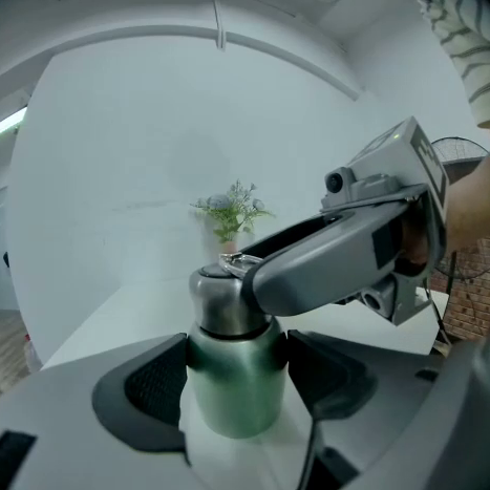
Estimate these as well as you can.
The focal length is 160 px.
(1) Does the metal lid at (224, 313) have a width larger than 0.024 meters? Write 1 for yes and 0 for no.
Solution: 1
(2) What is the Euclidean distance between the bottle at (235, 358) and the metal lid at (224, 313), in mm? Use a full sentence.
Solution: The real-world distance between the bottle at (235, 358) and the metal lid at (224, 313) is approximately 31 millimeters.
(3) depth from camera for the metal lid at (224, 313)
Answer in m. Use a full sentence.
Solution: Seen from the camera, the metal lid at (224, 313) lies at a depth of 0.092 meters.
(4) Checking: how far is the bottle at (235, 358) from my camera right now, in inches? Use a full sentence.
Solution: The bottle at (235, 358) is at a depth of 3.5 inches.
